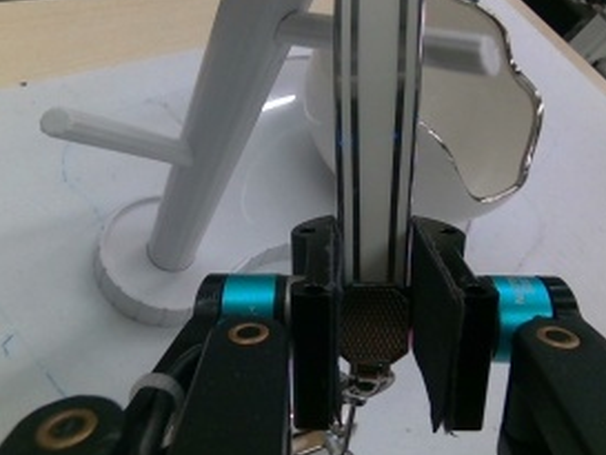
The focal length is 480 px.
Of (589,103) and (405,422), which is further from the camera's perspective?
(589,103)

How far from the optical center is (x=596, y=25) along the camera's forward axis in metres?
1.84

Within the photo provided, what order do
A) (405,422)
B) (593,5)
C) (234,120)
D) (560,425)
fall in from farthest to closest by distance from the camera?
(593,5), (405,422), (234,120), (560,425)

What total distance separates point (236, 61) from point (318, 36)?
0.079 feet

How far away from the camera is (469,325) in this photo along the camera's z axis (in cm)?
7.3

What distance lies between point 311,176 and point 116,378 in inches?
5.52

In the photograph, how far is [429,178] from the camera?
0.693ft

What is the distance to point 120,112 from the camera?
0.26 m

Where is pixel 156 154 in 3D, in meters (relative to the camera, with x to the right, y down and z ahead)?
(-0.041, -0.020, 0.137)

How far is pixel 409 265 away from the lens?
91mm

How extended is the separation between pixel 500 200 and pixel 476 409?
17.9 centimetres

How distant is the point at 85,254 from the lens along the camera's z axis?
0.21 meters

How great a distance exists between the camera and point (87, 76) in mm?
259

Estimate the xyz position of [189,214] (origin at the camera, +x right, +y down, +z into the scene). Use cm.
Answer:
(-4.0, -0.5, 17.5)

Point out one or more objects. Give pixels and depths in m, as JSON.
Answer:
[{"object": "white strap", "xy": [371, 112], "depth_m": 0.079}]

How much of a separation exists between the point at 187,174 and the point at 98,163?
0.317ft

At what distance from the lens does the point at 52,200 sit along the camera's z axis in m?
0.21

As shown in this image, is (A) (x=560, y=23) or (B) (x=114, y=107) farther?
(A) (x=560, y=23)
